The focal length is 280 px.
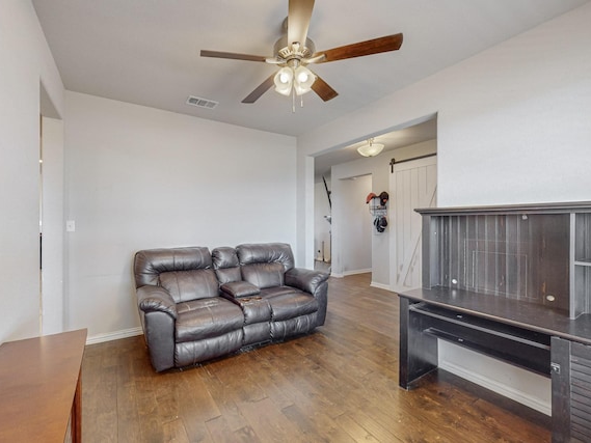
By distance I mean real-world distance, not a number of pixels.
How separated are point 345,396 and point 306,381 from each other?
35cm

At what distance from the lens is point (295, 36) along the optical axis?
5.66 ft

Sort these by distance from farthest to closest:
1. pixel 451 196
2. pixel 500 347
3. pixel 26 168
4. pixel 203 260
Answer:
pixel 203 260
pixel 451 196
pixel 500 347
pixel 26 168

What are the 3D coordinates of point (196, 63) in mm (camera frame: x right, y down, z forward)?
(-868, -1385, 2414)

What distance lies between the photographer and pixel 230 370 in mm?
2453

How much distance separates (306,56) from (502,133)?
5.31 ft

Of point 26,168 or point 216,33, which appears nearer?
point 26,168

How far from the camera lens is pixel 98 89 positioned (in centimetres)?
291

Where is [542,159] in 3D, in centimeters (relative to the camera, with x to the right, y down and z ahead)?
(176, -44, 197)

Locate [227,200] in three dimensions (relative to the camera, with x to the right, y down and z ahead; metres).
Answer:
(-0.97, -0.30, 3.96)

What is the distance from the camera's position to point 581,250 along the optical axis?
1.75 meters

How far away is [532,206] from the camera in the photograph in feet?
5.82

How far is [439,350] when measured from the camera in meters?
2.51

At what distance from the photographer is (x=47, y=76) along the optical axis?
212 centimetres

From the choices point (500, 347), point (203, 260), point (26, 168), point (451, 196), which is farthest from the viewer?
point (203, 260)

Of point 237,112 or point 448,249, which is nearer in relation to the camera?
point 448,249

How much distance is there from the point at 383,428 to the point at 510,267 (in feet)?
4.96

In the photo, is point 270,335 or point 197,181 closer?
point 270,335

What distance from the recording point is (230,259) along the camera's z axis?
3531 millimetres

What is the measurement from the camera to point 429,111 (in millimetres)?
2628

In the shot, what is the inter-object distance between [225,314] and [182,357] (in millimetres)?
491

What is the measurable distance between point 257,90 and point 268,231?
93.2 inches

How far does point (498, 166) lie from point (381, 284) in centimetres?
368
